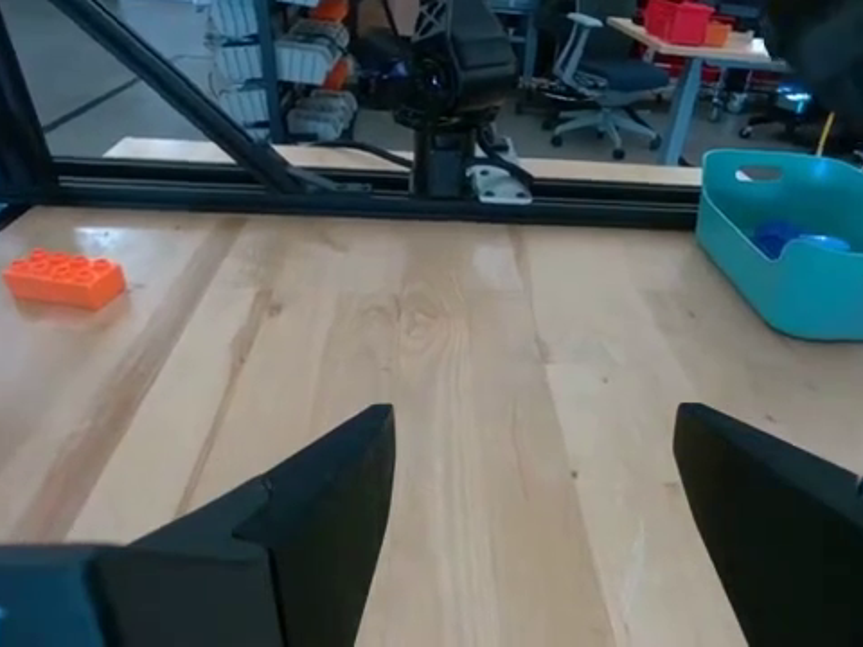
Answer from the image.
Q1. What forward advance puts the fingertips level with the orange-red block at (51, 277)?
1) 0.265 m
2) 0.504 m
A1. 1)

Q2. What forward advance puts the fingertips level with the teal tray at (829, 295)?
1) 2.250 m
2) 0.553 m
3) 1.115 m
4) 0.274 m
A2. 4)

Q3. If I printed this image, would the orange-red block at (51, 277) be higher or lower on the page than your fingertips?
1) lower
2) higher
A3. 2)

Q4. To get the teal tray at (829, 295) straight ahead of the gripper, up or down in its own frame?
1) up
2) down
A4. 2)

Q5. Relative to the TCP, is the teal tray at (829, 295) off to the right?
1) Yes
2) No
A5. 1)

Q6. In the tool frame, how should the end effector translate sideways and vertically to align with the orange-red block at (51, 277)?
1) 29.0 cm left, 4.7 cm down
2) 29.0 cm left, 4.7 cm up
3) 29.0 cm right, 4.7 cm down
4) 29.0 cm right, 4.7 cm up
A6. 1)

